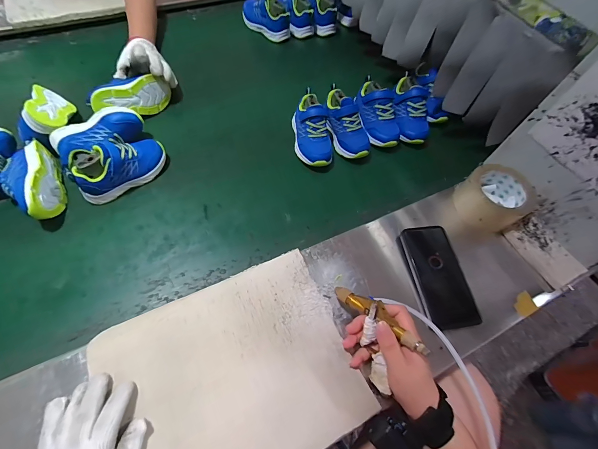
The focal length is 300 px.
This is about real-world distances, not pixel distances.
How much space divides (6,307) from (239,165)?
41.2 cm

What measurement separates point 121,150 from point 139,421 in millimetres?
396

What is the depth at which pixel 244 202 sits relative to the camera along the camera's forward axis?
0.541 meters

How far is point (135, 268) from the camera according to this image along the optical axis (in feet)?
1.493

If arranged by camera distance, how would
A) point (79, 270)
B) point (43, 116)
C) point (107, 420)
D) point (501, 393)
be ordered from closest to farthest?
point (107, 420)
point (79, 270)
point (43, 116)
point (501, 393)

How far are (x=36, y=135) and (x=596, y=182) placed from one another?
0.867m

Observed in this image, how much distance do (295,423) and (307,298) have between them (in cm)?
15.2

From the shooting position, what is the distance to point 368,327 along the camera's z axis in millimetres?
383

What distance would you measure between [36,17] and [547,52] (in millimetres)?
1001

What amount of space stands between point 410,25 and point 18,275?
821 mm

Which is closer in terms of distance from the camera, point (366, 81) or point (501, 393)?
point (366, 81)

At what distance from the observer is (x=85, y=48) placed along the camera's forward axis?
2.274ft

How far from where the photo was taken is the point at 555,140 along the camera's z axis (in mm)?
468

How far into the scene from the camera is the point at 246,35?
2.602 ft

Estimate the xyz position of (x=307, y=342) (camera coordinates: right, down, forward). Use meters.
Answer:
(0.010, 0.156, 0.398)

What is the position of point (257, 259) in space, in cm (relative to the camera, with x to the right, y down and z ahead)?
(-7.0, 5.7, 48.8)

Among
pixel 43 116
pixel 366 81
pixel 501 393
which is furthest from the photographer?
pixel 501 393

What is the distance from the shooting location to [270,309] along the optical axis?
0.415 m

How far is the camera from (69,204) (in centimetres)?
49.7

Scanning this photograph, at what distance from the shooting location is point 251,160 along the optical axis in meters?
0.576

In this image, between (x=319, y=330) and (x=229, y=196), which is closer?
(x=319, y=330)

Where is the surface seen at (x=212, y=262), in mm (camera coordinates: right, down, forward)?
(-140, 62, 478)

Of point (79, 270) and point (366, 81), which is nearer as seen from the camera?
point (79, 270)
